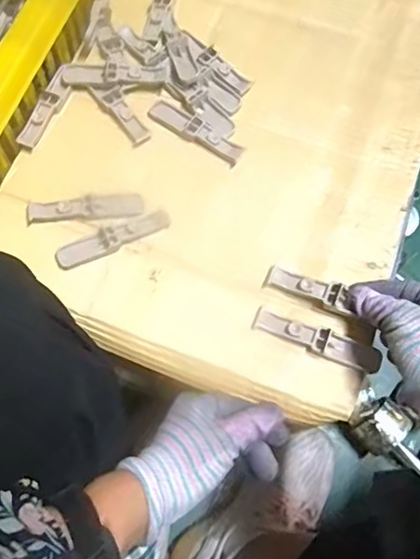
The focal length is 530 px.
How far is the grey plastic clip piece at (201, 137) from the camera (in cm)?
49.1
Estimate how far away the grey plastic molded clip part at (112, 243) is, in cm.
45.4
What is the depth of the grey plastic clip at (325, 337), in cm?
41.8
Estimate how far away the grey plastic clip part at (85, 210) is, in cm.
46.5
